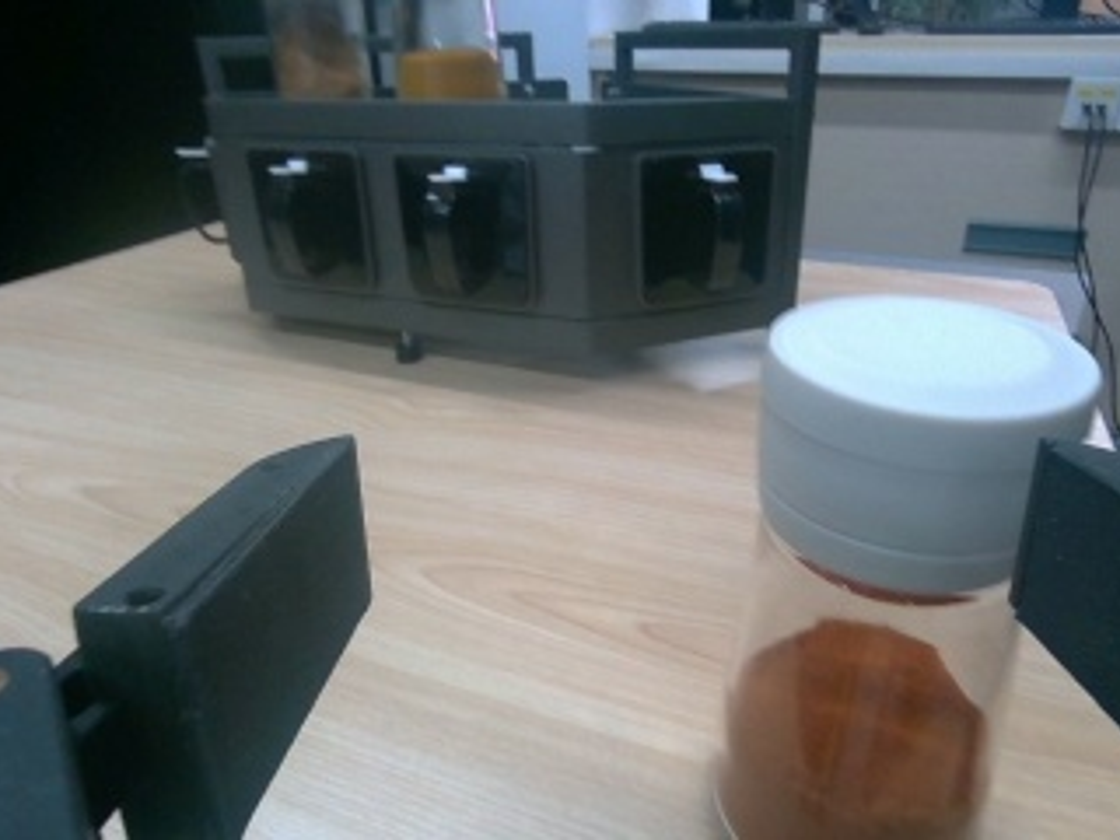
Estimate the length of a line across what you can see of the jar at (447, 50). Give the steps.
Actual size ≈ 6.6 cm
Endpoints: (397, 50), (498, 50)
Size in pixels = 498 - 397 = 101 px
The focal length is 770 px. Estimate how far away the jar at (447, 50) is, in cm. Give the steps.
Distance from the camera = focal length × actual size / size in pixels = 770 × 6.6 / 101 = 50.3 cm
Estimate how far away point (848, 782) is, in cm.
17.8
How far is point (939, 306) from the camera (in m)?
0.175
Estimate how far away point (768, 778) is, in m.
0.191
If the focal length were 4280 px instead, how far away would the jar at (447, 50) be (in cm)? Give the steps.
Distance from the camera = focal length × actual size / size in pixels = 4280 × 6.6 / 101 = 279.7 cm
